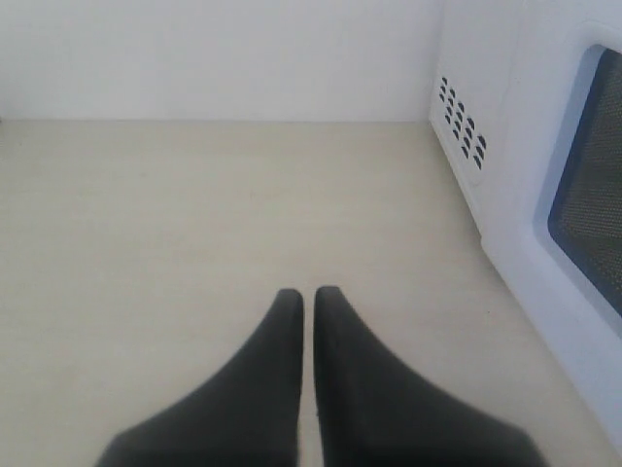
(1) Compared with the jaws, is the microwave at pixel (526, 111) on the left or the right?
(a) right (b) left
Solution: a
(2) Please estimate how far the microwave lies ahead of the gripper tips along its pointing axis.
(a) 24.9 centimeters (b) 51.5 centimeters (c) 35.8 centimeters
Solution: a
